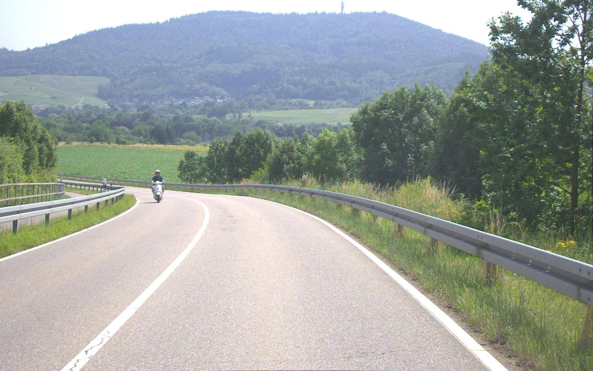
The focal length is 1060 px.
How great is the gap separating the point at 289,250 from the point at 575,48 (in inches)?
251

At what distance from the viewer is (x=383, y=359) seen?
8.15 metres

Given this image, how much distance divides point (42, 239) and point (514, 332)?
15.1m

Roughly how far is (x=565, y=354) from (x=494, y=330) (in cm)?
212

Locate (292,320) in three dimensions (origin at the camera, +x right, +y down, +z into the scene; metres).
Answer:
(-0.01, 1.34, 10.29)

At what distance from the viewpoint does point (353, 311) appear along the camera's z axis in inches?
431

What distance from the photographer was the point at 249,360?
26.9 feet

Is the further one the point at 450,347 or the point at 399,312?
the point at 399,312

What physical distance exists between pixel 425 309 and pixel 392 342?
6.73 ft

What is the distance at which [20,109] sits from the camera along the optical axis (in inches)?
2469

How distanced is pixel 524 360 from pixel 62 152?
72.7 m

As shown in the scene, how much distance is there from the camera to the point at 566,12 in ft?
65.0

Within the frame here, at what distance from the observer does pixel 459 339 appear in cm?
905

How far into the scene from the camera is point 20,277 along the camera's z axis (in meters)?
14.8

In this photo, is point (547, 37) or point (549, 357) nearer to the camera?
point (549, 357)

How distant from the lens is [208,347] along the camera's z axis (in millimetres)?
8851

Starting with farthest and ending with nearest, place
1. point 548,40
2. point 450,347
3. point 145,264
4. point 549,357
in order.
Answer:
point 548,40 → point 145,264 → point 450,347 → point 549,357

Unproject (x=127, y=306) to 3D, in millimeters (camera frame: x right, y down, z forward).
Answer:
(-1820, 1349, 11535)

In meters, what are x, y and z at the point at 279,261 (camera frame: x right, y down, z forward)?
(-0.24, 1.26, 16.95)

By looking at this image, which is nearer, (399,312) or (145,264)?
(399,312)

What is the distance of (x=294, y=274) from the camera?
14.9 meters

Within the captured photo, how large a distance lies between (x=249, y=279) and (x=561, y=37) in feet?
27.2

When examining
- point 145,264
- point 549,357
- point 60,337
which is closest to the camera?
point 549,357
